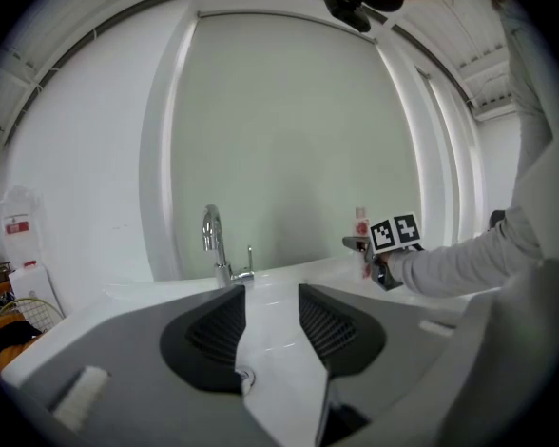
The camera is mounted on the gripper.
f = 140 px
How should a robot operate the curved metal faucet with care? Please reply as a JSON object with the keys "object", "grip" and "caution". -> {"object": "faucet", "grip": "Hold the lever lightly and move it slowly.", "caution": "Do not pull on the spout or force the lever past its stop."}
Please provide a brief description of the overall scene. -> The view shows a white-walled room with a pale panel behind a curved metal faucet. Dark gripper jaws extend into the foreground over a white and grey surface. On the right, an arm in a pale sleeve reaches in beside a device bearing black and white square markers.
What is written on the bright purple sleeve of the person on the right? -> The sleeve on the right is not purple but a pale grey, and no writing is visible on it.
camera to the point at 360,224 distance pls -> Around 14.2 in.
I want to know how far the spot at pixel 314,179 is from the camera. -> Estimated at 23.2 in.
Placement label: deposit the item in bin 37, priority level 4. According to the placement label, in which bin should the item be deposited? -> Bin 37.
